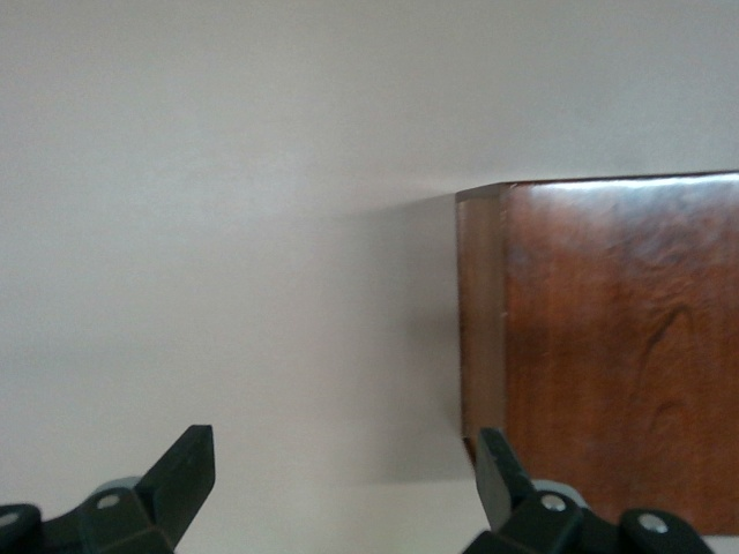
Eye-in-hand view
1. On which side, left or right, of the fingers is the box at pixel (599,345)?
To grasp the box at pixel (599,345), the jaws have to slide right.
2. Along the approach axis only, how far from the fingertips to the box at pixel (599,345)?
The approach-axis offset between the TCP and the box at pixel (599,345) is 23.0 centimeters.
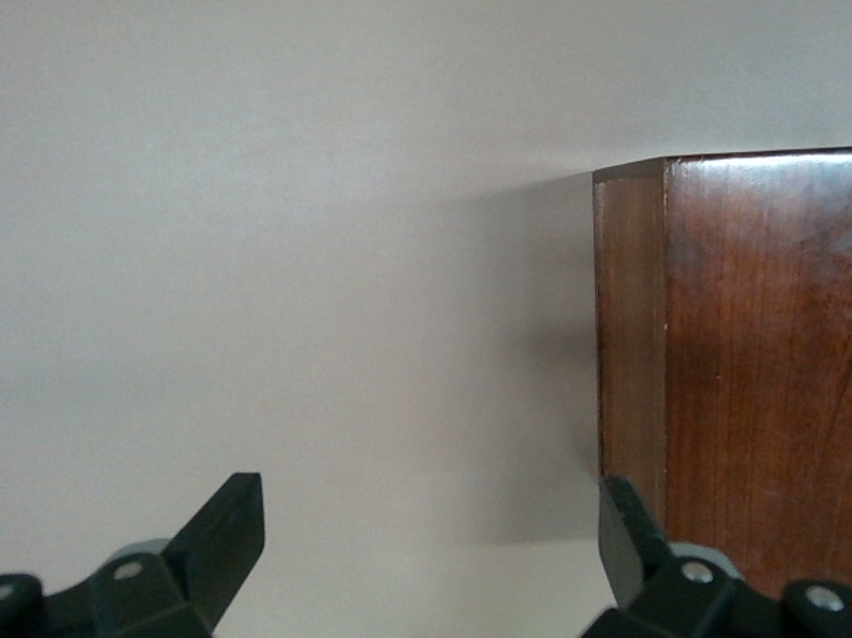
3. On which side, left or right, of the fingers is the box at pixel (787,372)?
To grasp the box at pixel (787,372), the jaws have to slide right.
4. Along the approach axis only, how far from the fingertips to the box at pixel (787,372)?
The approach-axis offset between the TCP and the box at pixel (787,372) is 22.9 centimeters.
